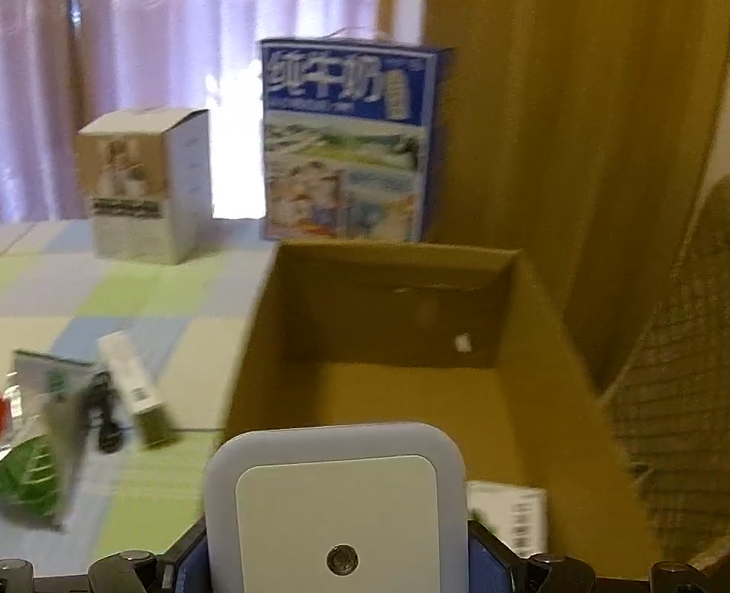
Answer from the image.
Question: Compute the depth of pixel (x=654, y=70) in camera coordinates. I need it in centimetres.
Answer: 73.7

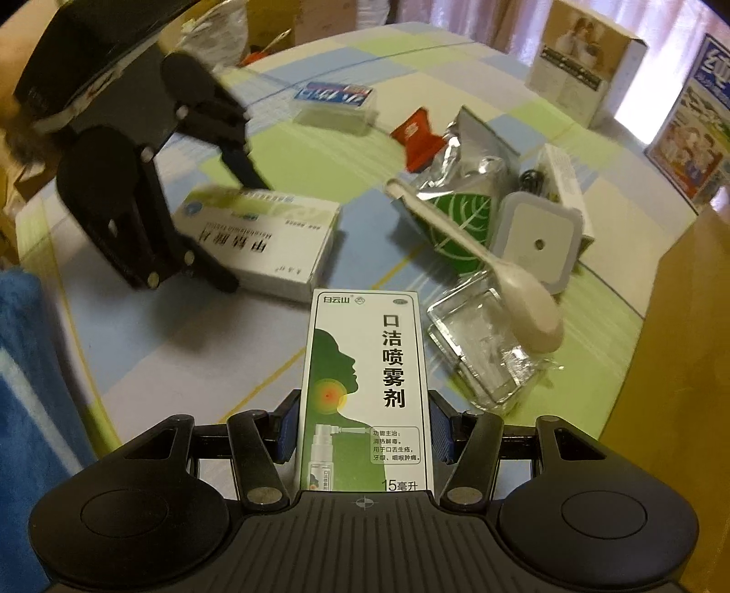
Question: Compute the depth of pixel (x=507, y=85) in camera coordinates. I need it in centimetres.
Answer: 40.4

